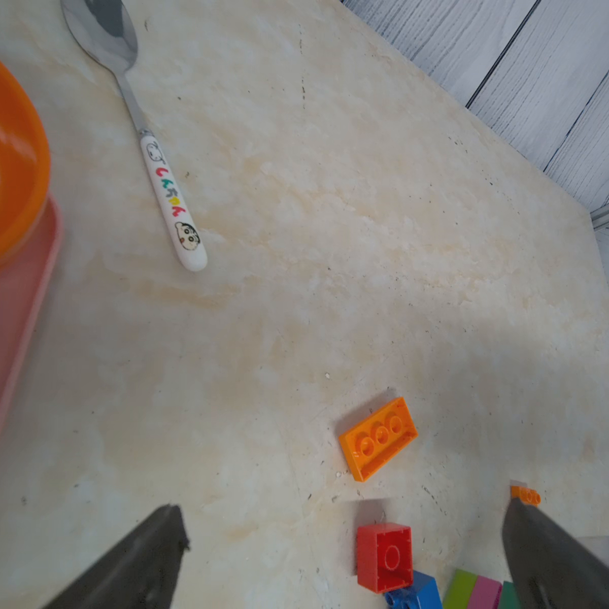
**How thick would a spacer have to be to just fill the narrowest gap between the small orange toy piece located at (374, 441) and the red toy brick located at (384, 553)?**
26 mm.

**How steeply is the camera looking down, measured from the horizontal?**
54 degrees.

